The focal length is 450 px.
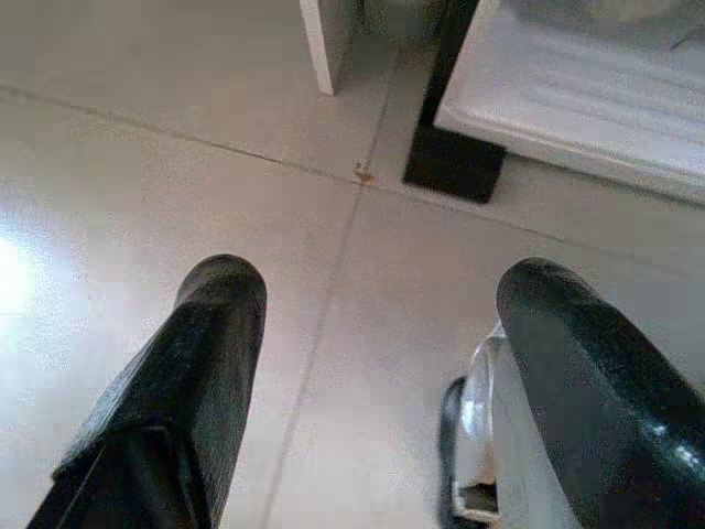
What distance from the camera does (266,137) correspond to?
22.21 inches

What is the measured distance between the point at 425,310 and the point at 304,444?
215 millimetres

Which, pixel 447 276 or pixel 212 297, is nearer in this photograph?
pixel 212 297

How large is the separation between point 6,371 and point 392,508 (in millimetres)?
494

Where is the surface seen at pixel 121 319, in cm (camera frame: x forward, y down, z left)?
(54.1, 7.0, 28.5)

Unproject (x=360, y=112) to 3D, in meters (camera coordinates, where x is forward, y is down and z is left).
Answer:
(0.567, -0.188, -0.006)

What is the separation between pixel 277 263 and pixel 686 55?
50.4cm

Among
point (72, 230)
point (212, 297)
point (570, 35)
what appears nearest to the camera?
point (212, 297)

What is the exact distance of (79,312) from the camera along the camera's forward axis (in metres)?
0.543

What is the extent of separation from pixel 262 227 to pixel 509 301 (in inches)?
18.84

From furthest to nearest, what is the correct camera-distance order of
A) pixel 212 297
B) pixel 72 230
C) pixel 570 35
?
pixel 72 230 > pixel 570 35 > pixel 212 297

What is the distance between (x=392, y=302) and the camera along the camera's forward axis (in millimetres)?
543

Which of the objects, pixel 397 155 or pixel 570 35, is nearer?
pixel 570 35

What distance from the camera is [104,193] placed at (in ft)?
1.827

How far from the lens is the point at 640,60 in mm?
472

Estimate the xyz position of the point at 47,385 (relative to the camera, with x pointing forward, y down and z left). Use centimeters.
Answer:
(53.6, 15.0, 37.3)

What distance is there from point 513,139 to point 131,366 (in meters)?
0.516

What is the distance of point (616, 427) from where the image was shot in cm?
6.1

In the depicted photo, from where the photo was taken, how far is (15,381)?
0.538 m

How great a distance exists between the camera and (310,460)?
0.525 meters

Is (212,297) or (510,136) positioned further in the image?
(510,136)

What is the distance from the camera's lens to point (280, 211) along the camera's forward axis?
555 mm

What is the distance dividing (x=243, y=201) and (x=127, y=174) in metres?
0.152
